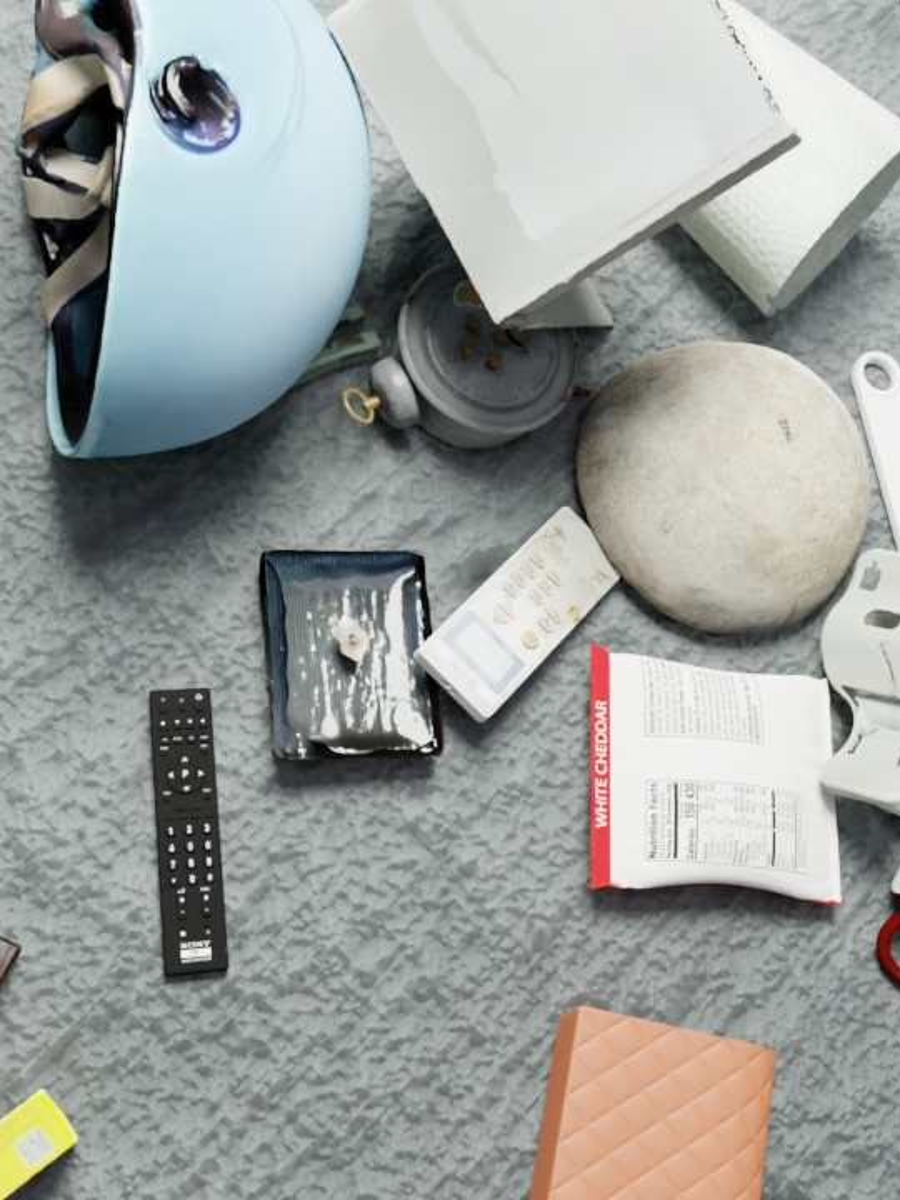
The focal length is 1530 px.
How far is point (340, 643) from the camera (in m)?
0.775
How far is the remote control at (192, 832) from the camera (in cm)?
74.9
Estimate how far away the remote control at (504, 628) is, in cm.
81.6
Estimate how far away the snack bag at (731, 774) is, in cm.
81.7
